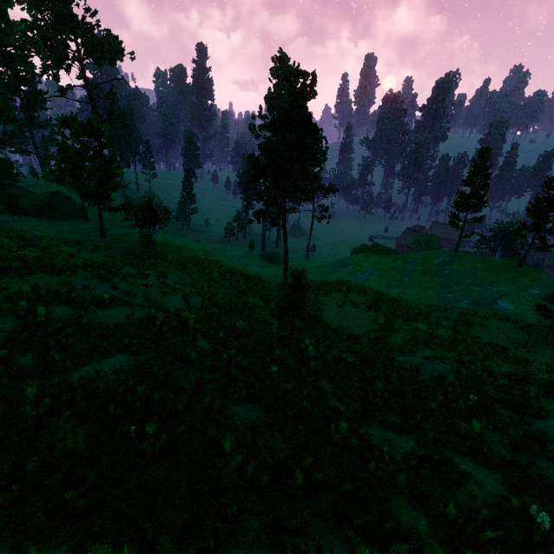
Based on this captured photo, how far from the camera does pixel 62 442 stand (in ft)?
16.1

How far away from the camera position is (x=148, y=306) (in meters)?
14.9

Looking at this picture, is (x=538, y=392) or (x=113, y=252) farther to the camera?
(x=113, y=252)

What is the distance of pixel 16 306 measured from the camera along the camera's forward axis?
9.58m

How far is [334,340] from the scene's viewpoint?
2038 cm

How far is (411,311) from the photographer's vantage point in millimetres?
32050

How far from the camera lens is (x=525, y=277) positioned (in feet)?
126

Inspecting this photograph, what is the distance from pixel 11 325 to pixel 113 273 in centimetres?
739

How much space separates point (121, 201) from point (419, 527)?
92.4 meters

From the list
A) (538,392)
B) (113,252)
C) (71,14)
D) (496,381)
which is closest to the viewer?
(538,392)

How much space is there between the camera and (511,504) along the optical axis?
209 inches

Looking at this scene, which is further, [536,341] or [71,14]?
[71,14]

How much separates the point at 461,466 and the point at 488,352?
2168cm

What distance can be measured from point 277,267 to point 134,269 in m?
37.6

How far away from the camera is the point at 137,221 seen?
33853 mm

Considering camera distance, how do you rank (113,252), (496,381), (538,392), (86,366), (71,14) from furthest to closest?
(71,14)
(113,252)
(496,381)
(538,392)
(86,366)

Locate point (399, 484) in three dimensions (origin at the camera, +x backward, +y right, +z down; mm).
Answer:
(-5075, 2236, 3776)

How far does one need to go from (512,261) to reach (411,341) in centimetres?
3721

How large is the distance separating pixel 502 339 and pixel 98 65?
71.8 m

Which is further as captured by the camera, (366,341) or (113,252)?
(113,252)

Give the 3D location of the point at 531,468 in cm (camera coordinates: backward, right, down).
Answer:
(-690, 631, 474)

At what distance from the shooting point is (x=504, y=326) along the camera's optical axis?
28888mm

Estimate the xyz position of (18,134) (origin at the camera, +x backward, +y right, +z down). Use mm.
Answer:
(-63699, -59368, -32819)
